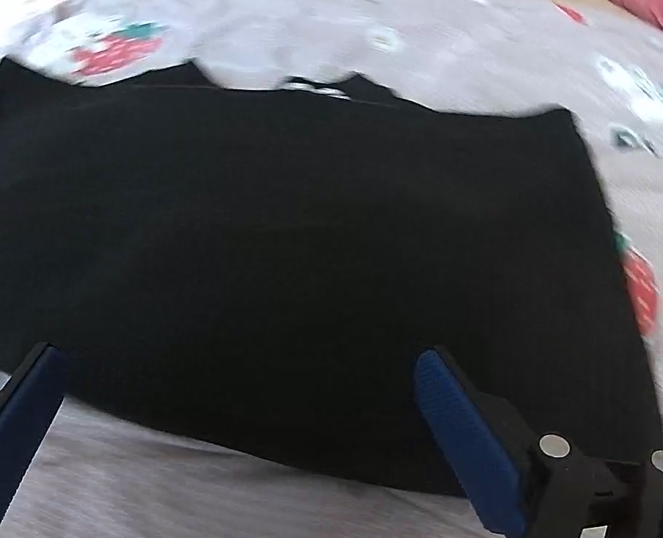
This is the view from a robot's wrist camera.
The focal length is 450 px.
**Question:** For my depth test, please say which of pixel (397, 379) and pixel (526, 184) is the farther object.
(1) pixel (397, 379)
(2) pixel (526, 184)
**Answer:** 2

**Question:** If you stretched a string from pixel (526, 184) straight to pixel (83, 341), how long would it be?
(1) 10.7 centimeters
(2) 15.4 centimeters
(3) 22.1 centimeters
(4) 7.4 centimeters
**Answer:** 3

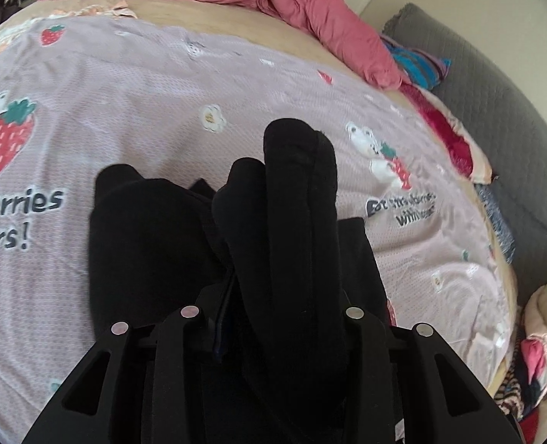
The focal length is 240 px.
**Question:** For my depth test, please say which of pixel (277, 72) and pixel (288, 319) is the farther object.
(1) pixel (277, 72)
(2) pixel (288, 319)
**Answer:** 1

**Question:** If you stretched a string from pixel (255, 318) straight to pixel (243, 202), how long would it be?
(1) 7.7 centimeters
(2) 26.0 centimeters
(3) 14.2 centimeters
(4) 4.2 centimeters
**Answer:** 4

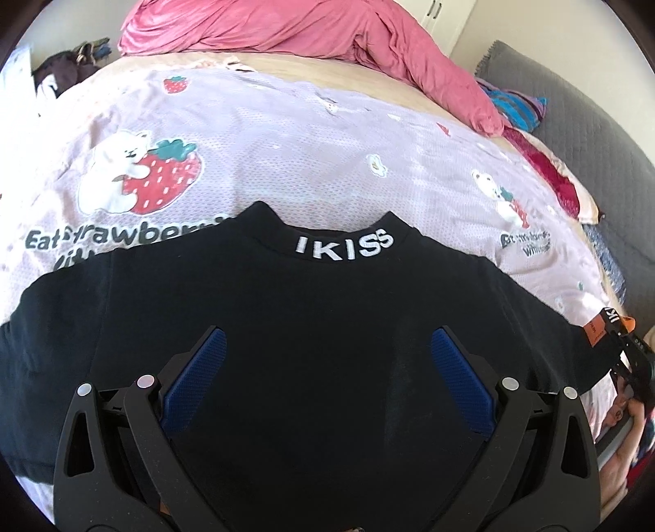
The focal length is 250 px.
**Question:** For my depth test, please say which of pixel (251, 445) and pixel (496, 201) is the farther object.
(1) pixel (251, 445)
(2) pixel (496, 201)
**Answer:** 2

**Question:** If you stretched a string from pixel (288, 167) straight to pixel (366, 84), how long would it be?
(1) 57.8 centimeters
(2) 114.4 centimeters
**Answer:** 1

